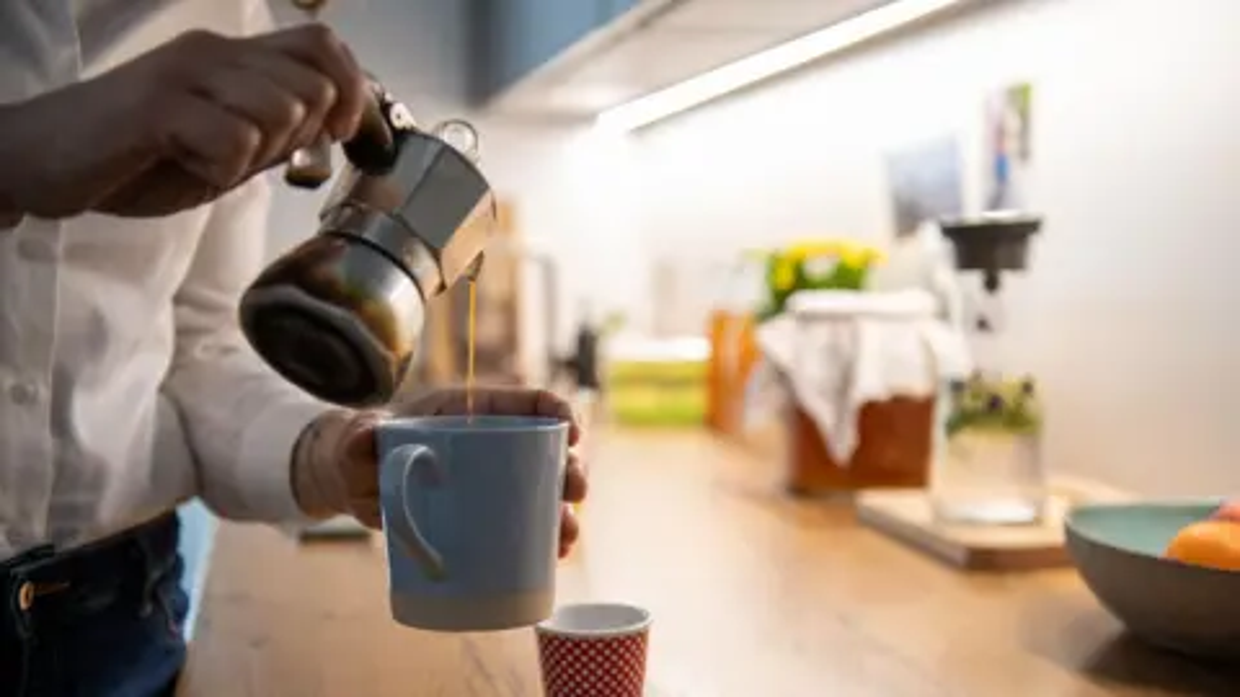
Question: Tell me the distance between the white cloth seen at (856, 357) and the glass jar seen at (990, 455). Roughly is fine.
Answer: approx 25 centimeters

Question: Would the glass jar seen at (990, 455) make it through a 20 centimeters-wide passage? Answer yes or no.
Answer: yes

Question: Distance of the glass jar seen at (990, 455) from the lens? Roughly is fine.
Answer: Maybe 202 centimeters.

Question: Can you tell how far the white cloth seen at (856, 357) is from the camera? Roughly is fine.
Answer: Its depth is about 223 centimeters.

